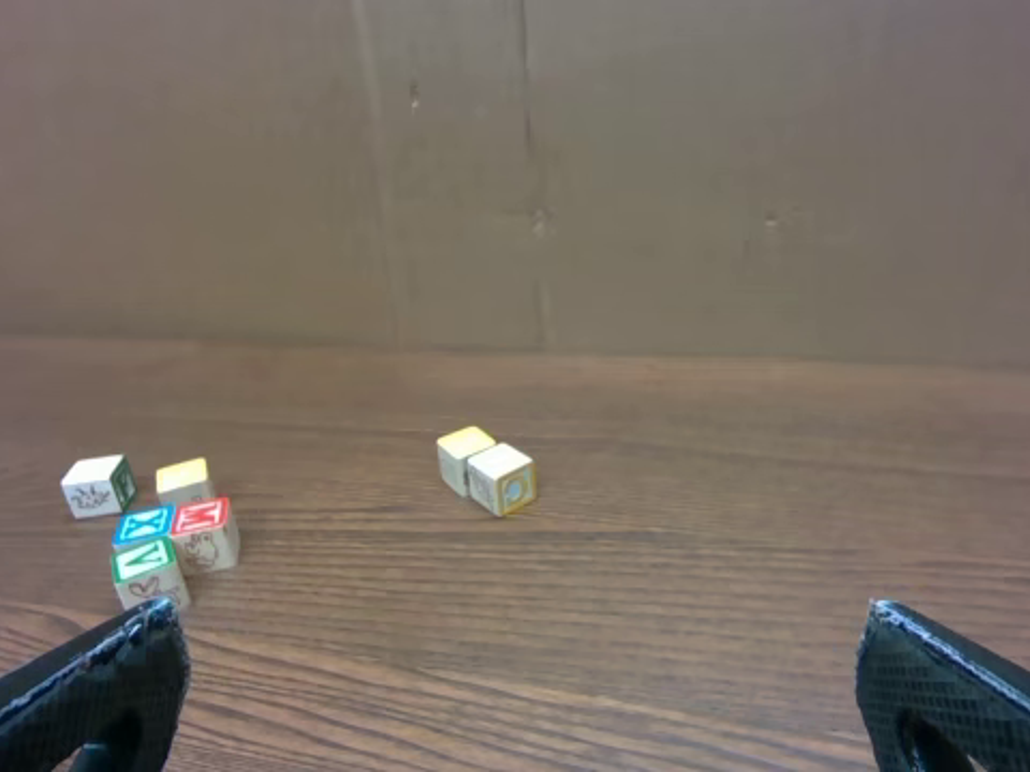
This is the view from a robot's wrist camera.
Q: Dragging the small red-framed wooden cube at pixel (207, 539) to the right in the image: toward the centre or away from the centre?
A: Toward the centre
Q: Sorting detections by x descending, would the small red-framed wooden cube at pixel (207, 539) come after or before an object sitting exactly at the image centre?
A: After
